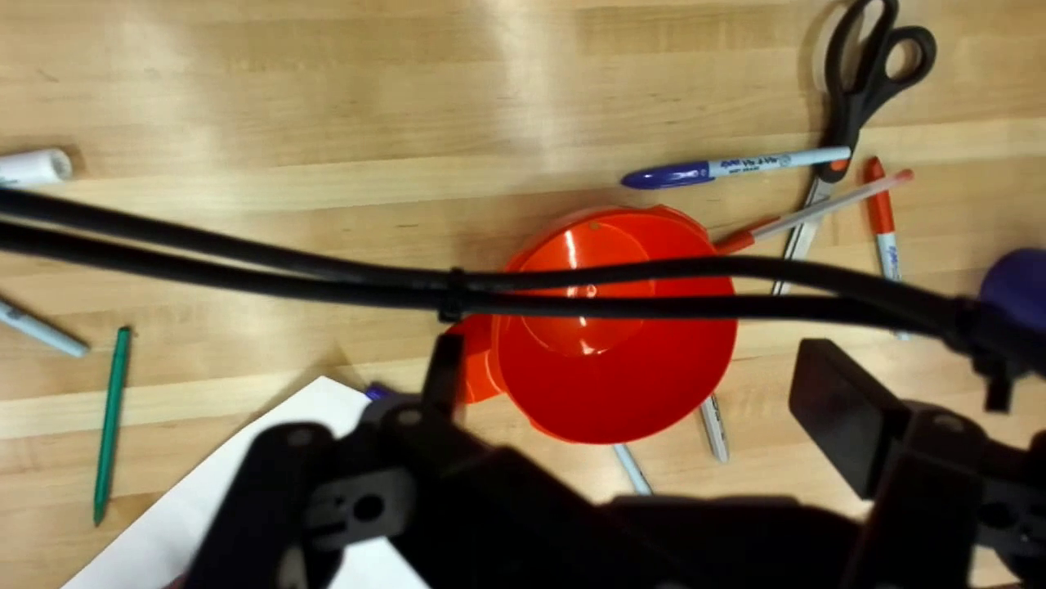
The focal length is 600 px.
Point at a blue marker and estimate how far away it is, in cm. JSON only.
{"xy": [739, 166], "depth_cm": 38.0}
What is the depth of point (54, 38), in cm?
31.7
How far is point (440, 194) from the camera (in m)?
0.37
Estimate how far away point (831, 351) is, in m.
0.15
